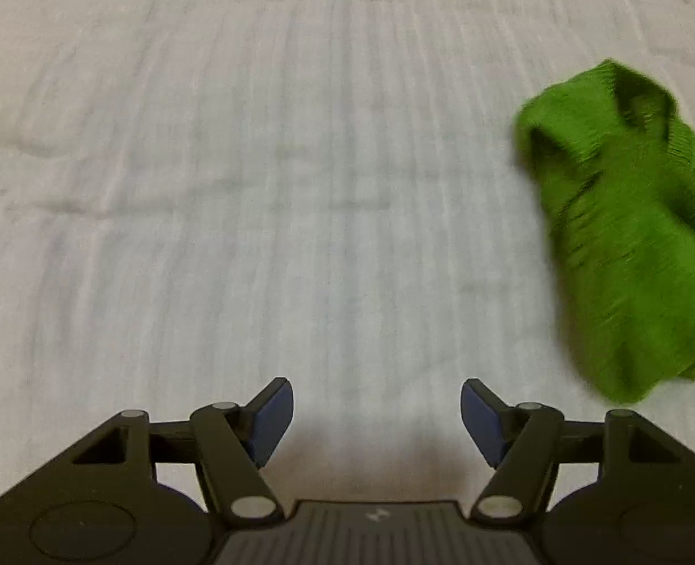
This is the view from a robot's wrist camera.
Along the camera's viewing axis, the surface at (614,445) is 6.8 cm out.
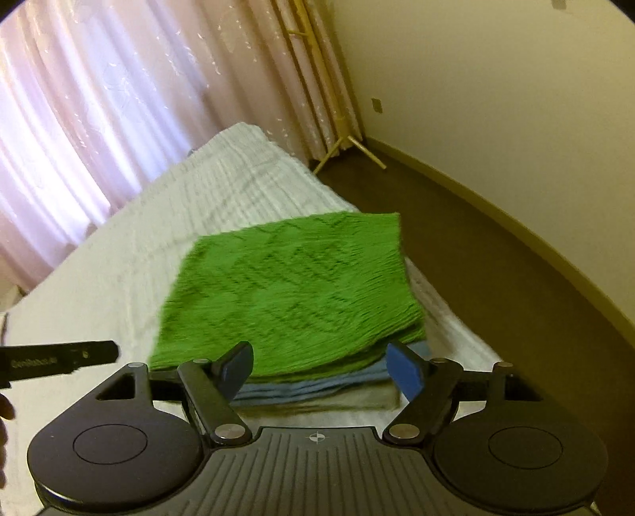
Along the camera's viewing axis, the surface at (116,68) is 97.5 cm out.
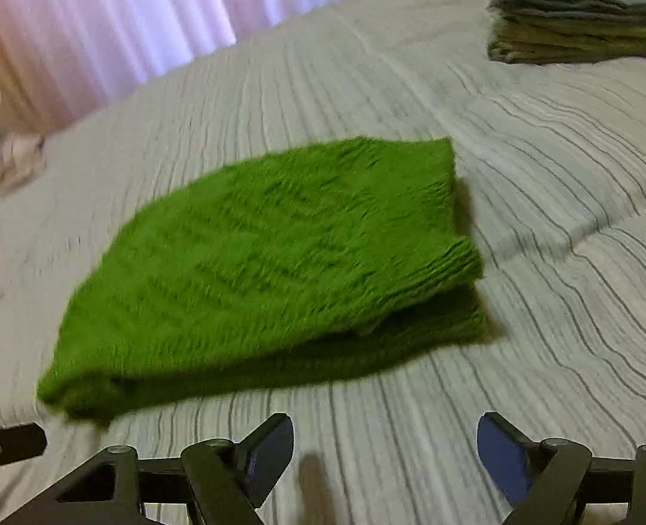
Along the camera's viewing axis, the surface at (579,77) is 41.0 cm out.
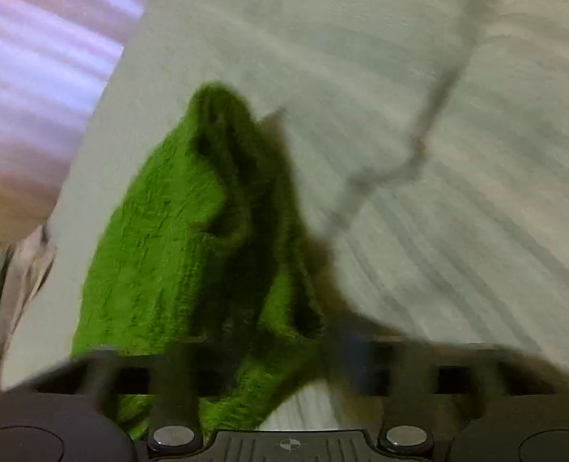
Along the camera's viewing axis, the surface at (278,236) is 18.9 cm out.
